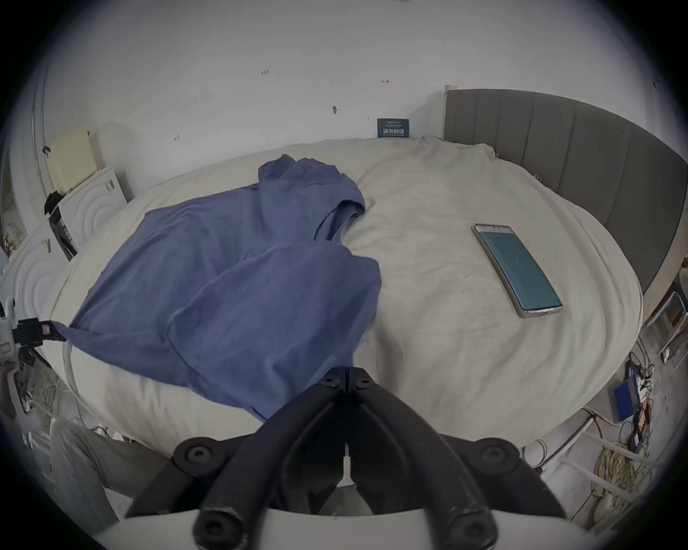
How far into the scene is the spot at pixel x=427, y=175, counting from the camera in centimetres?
around 40.7 cm
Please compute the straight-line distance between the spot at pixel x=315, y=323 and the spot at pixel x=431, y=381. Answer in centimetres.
around 10.3 cm
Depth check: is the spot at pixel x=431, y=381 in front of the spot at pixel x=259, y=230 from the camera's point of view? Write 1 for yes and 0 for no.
1
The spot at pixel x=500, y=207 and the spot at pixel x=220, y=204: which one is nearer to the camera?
the spot at pixel x=500, y=207
